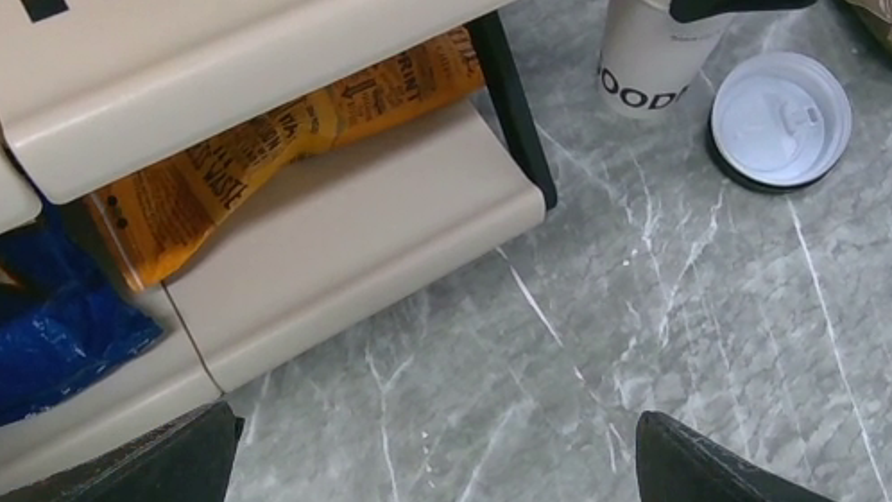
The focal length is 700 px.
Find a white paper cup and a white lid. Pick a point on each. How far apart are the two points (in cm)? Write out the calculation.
White paper cup: pixel (654, 54), depth ≈ 43.8 cm
White lid: pixel (781, 112), depth ≈ 48.2 cm
Difference across the image ≈ 10.3 cm
Depth difference = 48.2 − 43.8 = 4.4 cm
Straight-line distance = √(difference across the image² + depth difference²) = √(10.3² + 4.4²) = 11.2 cm
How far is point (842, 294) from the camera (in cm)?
46.0
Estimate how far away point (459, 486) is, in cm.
40.5
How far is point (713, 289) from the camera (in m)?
0.458
